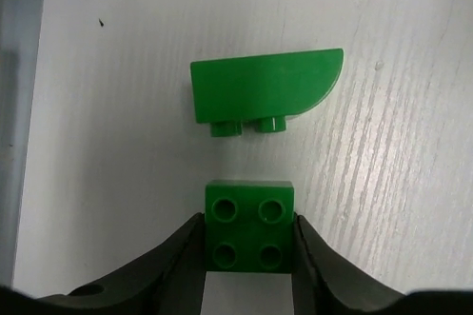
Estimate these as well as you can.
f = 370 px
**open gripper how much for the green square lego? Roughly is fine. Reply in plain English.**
To fit around the green square lego, the fingers should spread 1 inch.

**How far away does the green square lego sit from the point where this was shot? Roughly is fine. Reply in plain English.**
In this image, the depth of the green square lego is roughly 5 inches.

